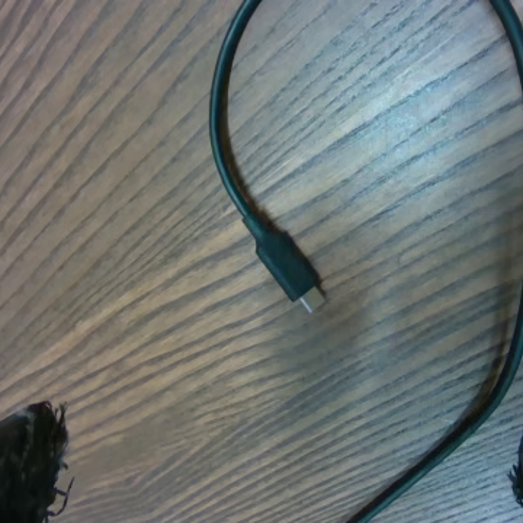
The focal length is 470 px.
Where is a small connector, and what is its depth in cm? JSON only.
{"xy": [288, 263], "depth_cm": 16.9}
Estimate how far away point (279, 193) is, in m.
0.168
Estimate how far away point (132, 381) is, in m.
0.210
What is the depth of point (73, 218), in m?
0.202
